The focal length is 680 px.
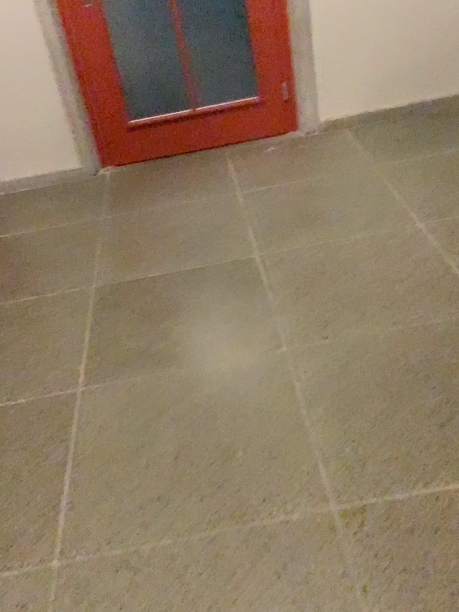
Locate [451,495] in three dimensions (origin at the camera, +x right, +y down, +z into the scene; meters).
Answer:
(0.54, 0.46, 1.66)

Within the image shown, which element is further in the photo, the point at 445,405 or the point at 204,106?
the point at 204,106

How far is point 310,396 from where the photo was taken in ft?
6.72

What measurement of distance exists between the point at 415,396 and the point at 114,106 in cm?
254

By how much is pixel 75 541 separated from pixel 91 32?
9.08 ft

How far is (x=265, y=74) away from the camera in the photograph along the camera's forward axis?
377 centimetres

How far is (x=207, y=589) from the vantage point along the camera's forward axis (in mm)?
1557

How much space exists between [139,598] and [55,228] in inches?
86.2

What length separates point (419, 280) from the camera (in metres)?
2.48

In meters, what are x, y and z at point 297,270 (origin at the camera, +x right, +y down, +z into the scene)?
(0.26, -0.14, 2.66)

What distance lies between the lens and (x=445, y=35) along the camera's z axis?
3719mm

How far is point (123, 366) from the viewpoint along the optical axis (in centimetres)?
231

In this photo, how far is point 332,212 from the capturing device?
3046 millimetres

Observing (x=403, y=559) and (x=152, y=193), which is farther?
(x=152, y=193)

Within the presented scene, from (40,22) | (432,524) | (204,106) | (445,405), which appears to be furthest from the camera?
(204,106)

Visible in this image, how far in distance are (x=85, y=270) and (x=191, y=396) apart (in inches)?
41.2

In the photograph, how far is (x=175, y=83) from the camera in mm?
3771

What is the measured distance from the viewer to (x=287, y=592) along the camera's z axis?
4.97 feet

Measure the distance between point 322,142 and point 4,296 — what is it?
1929mm

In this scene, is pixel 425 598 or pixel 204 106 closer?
pixel 425 598

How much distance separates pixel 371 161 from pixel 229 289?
1.30 meters

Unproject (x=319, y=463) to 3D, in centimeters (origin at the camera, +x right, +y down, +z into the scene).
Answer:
(24, 42, 182)

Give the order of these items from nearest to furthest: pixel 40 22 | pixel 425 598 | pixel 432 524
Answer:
pixel 425 598
pixel 432 524
pixel 40 22
